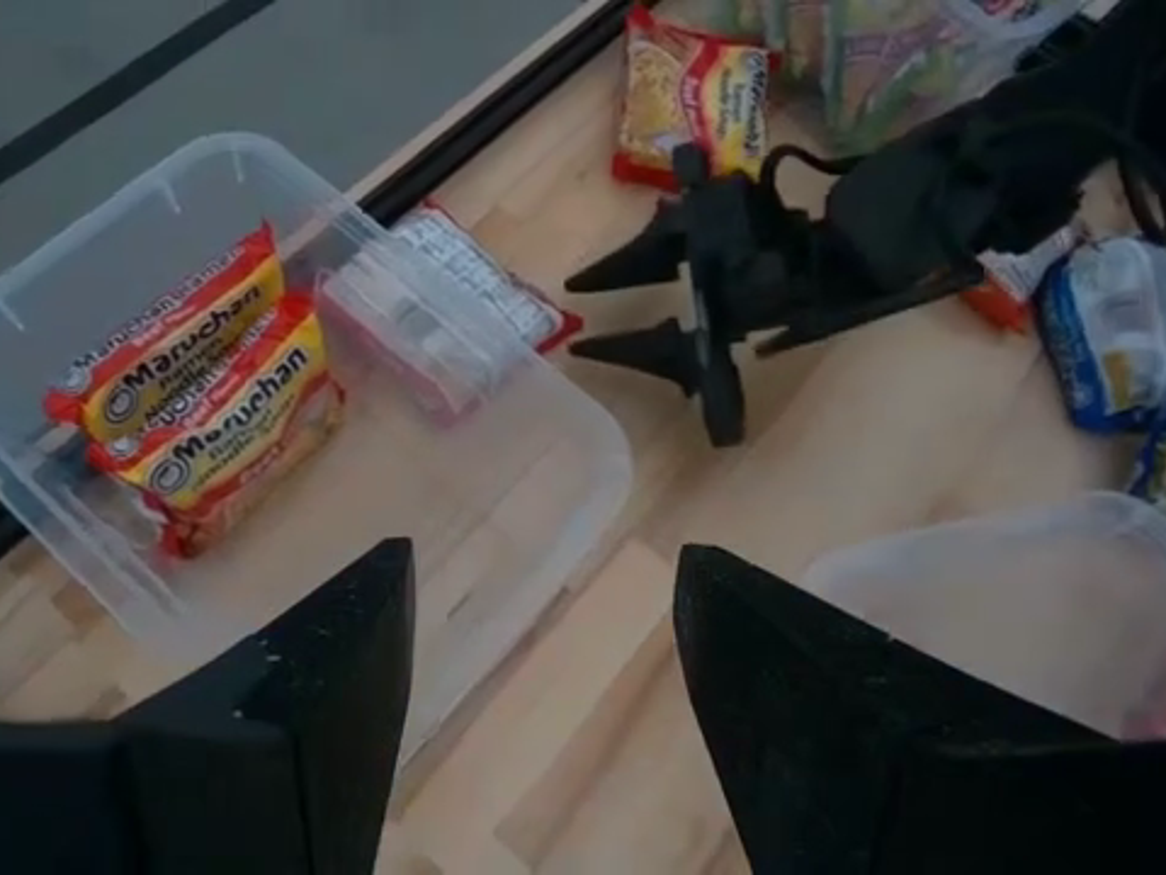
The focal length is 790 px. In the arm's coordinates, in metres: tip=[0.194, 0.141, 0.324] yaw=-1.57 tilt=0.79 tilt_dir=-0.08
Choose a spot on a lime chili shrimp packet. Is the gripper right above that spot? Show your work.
Lime chili shrimp packet: at (239, 428)
Spot straight below the gripper: (453, 755)
Gap right in the image ≈ -0.107 m
Gap up in the image ≈ 0.136 m
Image right, in the arm's axes = (cos(yaw), sin(yaw)) = (cos(-1.57), sin(-1.57)) = (0.001, -1.000)
Image up, in the arm's axes = (-sin(yaw), cos(yaw)) = (1.000, 0.001)
Move = gap right × image right + gap up × image up = -0.107 × (0.001, -1.000) + 0.136 × (1.000, 0.001) = (0.136, 0.107) m
New position = tip + move = (0.194, 0.141) + (0.136, 0.107) = (0.330, 0.248) m
Distance to move = √(0.136² + 0.107²) = 0.173 m
Lined up (within 0.02 m)? 0.173 ≥ 0.02, so no
